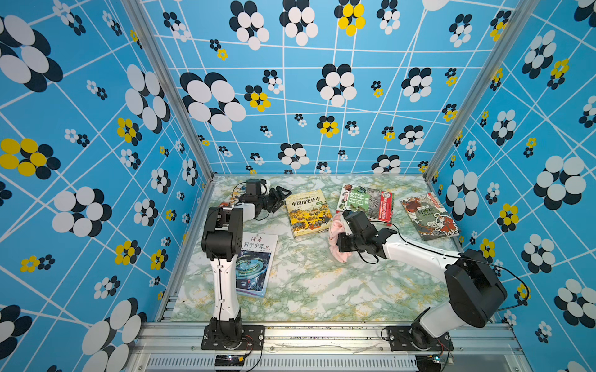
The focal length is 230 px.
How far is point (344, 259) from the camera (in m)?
0.838
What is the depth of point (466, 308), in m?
0.452
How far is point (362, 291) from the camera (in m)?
0.849
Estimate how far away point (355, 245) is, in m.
0.759
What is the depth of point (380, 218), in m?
1.016
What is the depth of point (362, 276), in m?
0.883
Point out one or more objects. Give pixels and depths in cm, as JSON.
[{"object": "red brown illustrated book", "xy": [432, 222], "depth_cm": 102.2}]
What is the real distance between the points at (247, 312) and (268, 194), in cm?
46.2
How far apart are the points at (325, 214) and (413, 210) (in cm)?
41.6
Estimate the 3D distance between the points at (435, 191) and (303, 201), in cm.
70.9
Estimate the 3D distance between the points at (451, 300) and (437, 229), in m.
0.594
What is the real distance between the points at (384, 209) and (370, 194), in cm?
10.3
